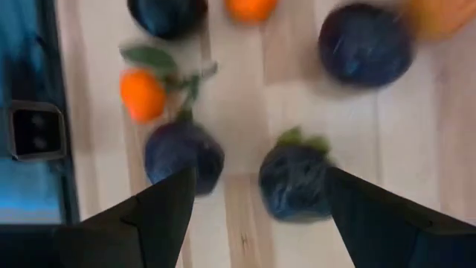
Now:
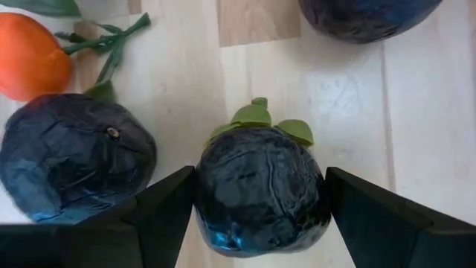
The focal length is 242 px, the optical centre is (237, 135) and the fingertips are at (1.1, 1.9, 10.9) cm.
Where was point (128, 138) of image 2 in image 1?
[212, 149]
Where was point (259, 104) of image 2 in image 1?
[296, 129]
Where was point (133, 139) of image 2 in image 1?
[214, 149]
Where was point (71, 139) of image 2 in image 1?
[187, 151]
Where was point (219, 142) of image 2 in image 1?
[281, 157]
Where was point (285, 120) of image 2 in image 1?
[310, 136]
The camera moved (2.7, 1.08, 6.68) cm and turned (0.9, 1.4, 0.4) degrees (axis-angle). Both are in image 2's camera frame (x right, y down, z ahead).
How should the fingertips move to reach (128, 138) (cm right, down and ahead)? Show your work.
Same point in image 1: (212, 149)
Lens distortion: small
Without the rotation = (212, 149) rotated by (-0.9, -1.4, -0.4) degrees = (206, 153)
Shift in x = 206 - 128 = 78 px
Pixels from centre = 206 - 237 = -31 px
Depth = (focal length * move right - pixels from centre * move ahead) / shift = (242 * 2.7 - (-31) * 6.68) / 78 = (653.4 - (-207.08)) / 78 = 860.48 / 78 = 11.0 cm
Right of the camera = (x - centre x) * depth / focal length = (128 - 237) * 11.0 / 242 = -5.0 cm
Down from the camera = (y - centre y) * depth / focal length = (138 - 135) * 11.0 / 242 = 0.1 cm
From the fingertips = (right, down, depth) - fingertips = (-5.0, 0.1, 11.0) - (1.1, 1.9, 10.9) = (-6.1, -1.8, 0.1) cm
Between the fingers? no
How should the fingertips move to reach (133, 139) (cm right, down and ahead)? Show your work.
Same point in image 1: (214, 149)
Lens distortion: small
Without the rotation = (214, 149) rotated by (-0.9, -1.4, -0.4) degrees = (208, 153)
Shift in x = 208 - 133 = 75 px
Pixels from centre = 208 - 237 = -29 px
Depth = (focal length * move right - pixels from centre * move ahead) / shift = (242 * 2.7 - (-29) * 6.68) / 75 = (653.4 - (-193.72)) / 75 = 847.12 / 75 = 11.3 cm
Right of the camera = (x - centre x) * depth / focal length = (133 - 237) * 11.3 / 242 = -4.9 cm
Down from the camera = (y - centre y) * depth / focal length = (139 - 135) * 11.3 / 242 = 0.2 cm
From the fingertips = (right, down, depth) - fingertips = (-4.9, 0.2, 11.3) - (1.1, 1.9, 10.9) = (-6.0, -1.7, 0.4) cm
Between the fingers? no
